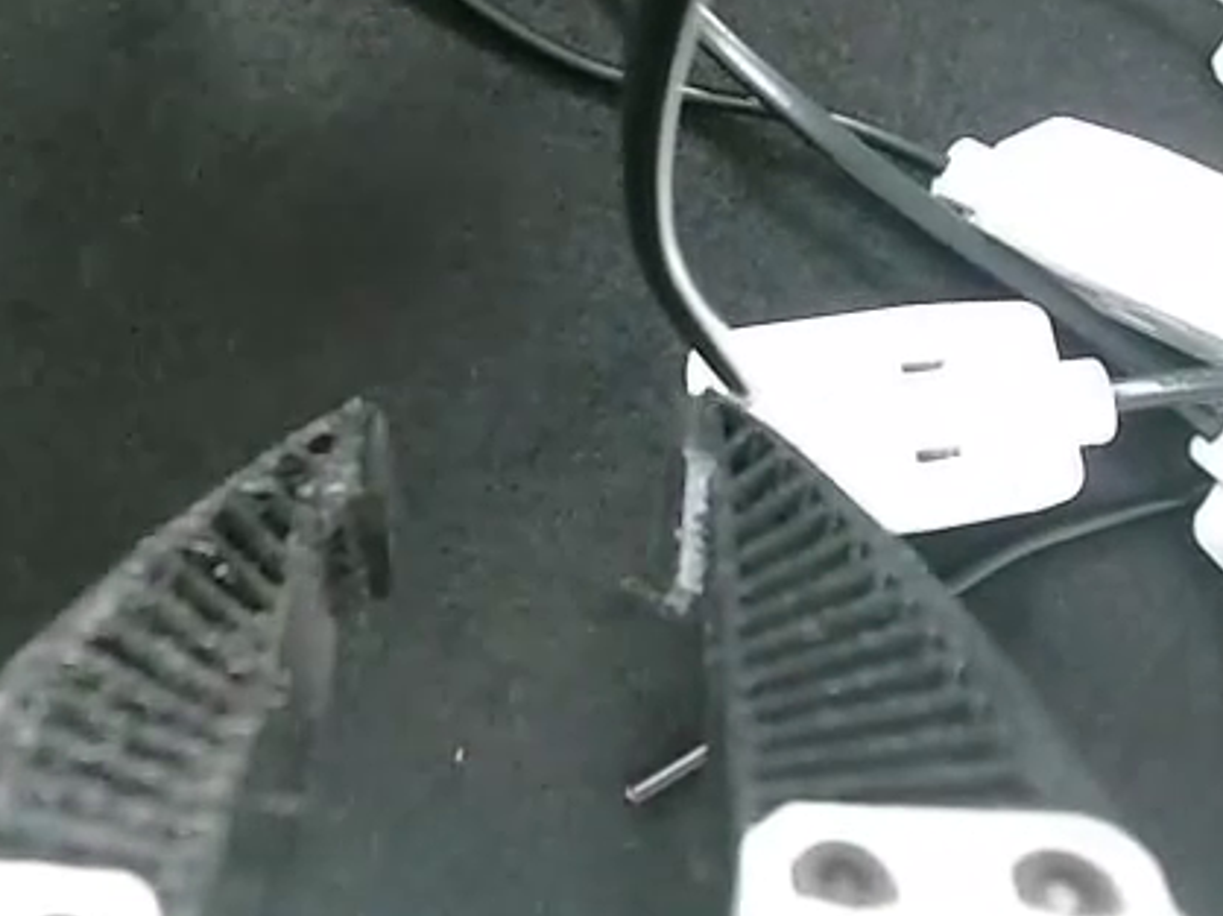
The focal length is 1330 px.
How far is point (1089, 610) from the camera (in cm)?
19.2
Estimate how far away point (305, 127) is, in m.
0.202
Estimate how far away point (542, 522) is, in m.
0.187
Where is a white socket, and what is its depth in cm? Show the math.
Location: (943, 419)
Opposite edges: (918, 307), (947, 527)
Size in pixels = √((947 - 918)² + (527 - 307)²) = 222 px
Actual size ≈ 2.9 cm
Distance = focal length · actual size / size in pixels = 1330 · 2.9 / 222 = 17.4 cm
